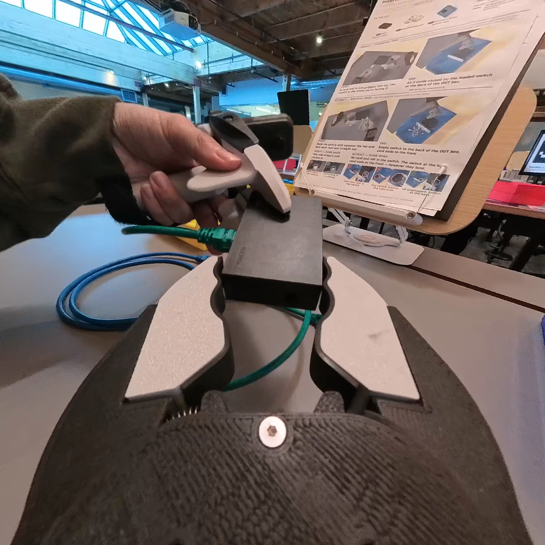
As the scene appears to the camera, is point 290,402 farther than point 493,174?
No

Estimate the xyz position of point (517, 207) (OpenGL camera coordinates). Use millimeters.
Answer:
(1251, 333, -1170)

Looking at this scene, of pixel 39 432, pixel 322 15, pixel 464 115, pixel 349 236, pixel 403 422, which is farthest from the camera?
pixel 322 15

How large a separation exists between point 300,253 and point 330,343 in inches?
2.43

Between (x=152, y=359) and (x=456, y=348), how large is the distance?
30.9cm

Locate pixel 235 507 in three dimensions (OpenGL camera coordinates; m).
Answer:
(-0.007, -0.041, -0.040)

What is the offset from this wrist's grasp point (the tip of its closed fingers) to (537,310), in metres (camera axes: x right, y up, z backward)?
(0.394, -0.064, -0.195)

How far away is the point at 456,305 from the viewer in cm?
33.3

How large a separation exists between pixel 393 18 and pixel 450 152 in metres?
0.343

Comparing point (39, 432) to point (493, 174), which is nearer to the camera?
point (39, 432)

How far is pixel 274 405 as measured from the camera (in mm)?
179

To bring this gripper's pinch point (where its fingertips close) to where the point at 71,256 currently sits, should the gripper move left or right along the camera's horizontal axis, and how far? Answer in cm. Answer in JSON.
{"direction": "left", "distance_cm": 31.9}

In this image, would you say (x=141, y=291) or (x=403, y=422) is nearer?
(x=403, y=422)

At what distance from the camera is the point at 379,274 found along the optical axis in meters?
0.400

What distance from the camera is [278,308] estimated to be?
0.289 meters

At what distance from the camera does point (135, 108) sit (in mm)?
174

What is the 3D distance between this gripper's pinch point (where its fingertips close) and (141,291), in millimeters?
230

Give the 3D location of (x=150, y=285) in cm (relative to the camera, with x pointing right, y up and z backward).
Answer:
(-16.7, -1.7, -31.2)

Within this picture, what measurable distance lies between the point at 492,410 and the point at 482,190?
0.299 m

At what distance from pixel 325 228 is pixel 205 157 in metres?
0.486

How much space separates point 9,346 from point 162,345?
24.5 cm

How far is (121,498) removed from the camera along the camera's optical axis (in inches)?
1.61

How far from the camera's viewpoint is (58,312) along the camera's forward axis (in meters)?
0.242

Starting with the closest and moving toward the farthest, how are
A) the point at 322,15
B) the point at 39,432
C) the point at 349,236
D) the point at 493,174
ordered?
the point at 39,432 < the point at 493,174 < the point at 349,236 < the point at 322,15

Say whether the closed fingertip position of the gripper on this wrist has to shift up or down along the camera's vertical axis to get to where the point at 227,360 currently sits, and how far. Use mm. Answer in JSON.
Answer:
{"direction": "down", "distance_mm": 36}

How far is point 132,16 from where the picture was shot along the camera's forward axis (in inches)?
190.48

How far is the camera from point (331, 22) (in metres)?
4.680
